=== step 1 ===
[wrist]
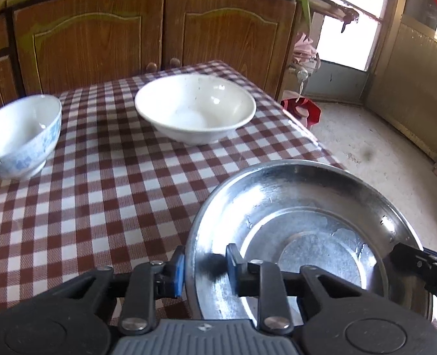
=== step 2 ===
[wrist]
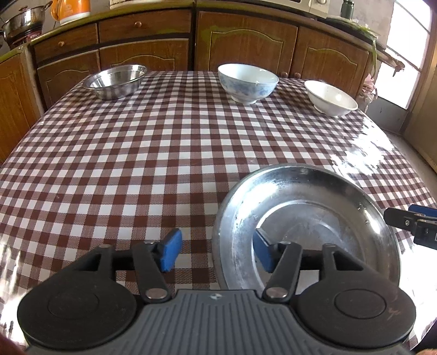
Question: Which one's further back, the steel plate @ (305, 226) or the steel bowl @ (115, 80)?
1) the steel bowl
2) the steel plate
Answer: 1) the steel bowl

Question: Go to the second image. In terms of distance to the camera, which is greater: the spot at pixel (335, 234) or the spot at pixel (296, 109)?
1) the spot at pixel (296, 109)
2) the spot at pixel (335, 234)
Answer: 1) the spot at pixel (296, 109)

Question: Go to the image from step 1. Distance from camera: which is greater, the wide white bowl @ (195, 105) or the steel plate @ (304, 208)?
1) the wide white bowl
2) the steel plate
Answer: 1) the wide white bowl

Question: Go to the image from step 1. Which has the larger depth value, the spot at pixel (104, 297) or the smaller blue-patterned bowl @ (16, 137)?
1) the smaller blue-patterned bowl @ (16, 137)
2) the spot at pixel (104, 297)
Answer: 1) the smaller blue-patterned bowl @ (16, 137)

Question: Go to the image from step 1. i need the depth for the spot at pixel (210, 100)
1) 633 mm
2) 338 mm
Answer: 2) 338 mm

